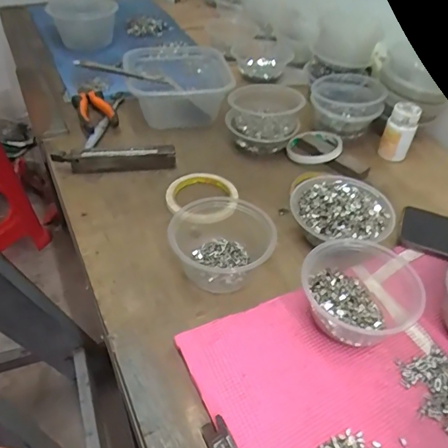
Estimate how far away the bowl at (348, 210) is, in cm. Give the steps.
Edges: (290, 211), (395, 212)
Real size ≈ 13.0 cm
Apparent size = √((395 − 290)² + (212 − 211)²) = 105 px
Focal length ≈ 430 px
Distance from the camera = focal length × real size ÷ apparent size = 430 × 13.0 ÷ 105 = 53.2 cm
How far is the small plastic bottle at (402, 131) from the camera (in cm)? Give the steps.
Edges: (410, 102), (388, 161)
Real size ≈ 9.8 cm
Apparent size = √((410 − 388)² + (161 − 102)²) = 63 px
Distance from the camera = focal length × real size ÷ apparent size = 430 × 9.8 ÷ 63 = 66.9 cm
